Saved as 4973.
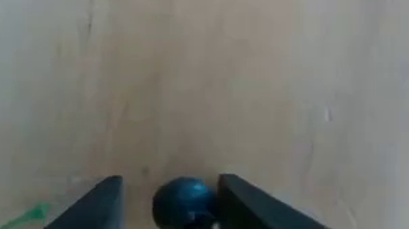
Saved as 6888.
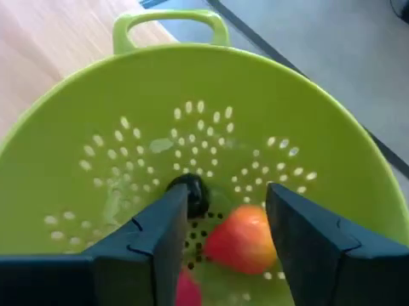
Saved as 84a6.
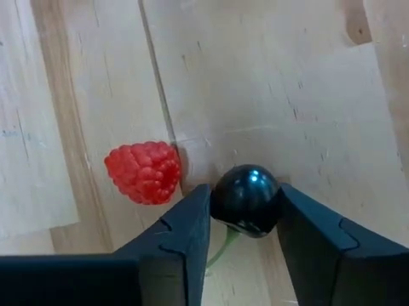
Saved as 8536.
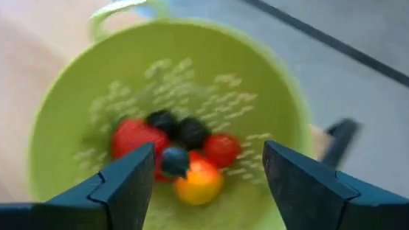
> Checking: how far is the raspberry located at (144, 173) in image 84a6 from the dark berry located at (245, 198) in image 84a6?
3 centimetres
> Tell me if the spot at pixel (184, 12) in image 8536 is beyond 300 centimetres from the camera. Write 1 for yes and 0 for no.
0
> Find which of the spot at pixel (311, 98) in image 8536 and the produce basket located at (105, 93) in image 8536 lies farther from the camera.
The spot at pixel (311, 98) in image 8536, I'd say.
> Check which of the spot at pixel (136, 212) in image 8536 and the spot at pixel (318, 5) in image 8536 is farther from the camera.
The spot at pixel (318, 5) in image 8536, it's more distant.
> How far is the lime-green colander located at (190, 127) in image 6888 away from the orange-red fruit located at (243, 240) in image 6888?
~7 centimetres
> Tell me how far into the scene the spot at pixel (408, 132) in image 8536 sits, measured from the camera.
About 121 centimetres from the camera.
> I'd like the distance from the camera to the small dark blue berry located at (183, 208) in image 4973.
It's about 10 centimetres away.
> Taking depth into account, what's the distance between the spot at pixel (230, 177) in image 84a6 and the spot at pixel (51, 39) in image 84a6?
Close to 9 centimetres.
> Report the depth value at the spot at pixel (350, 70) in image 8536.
135 centimetres, roughly.
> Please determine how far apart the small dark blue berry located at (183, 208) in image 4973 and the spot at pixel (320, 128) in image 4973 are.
Straight line: 4 centimetres.
